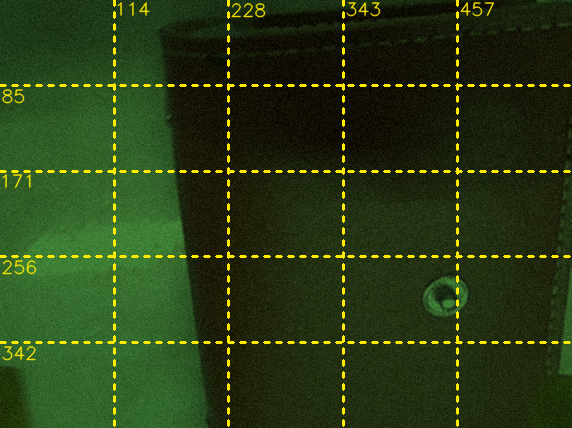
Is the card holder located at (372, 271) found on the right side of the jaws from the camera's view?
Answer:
Yep
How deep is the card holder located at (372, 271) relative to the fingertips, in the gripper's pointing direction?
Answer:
Roughly 3.9 centimeters
